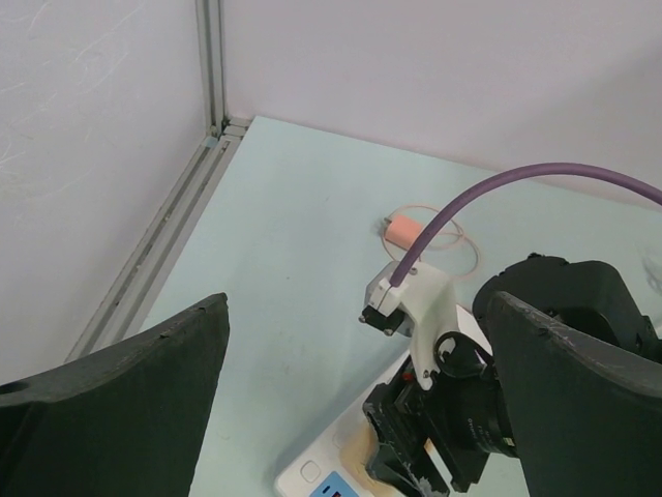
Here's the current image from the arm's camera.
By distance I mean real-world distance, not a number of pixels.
I'm wondering how far the point at <640, 462> is from the point at <396, 384>. No need to be exact.

~23 cm

Out of the point at <657, 34> and the point at <249, 126>, which is closer in?

That would be the point at <657, 34>.

distance camera the point at <361, 368>
No need to be exact.

It's about 52 cm away.

Can you estimate how far the point at <249, 126> is from the point at <657, 34>? No need to be exact.

~64 cm

Between the point at <396, 384> and the point at <160, 122>, which is at greater depth?

Probably the point at <160, 122>.

In this image, which is closer: the point at <263, 184> or the point at <640, 462>?

The point at <640, 462> is nearer.

How far do you reckon the point at <361, 368> is from the point at <160, 122>? No need to be exact.

Roughly 43 cm in a straight line.

